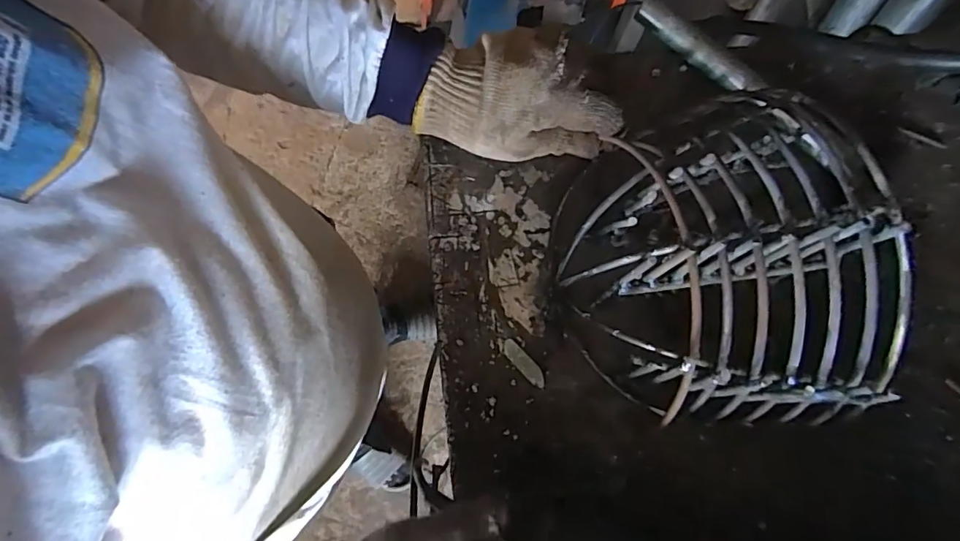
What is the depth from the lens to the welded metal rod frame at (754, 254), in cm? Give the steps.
Edges: (551, 259), (913, 261)
Actual span across the view ≈ 23.9 cm
Span in pixels = √((913 - 551)² + (261 - 259)²) = 362 px
Focal length ≈ 520 px
Depth = focal length × actual span / span in pixels = 520 × 23.9 / 362 = 34.3 cm
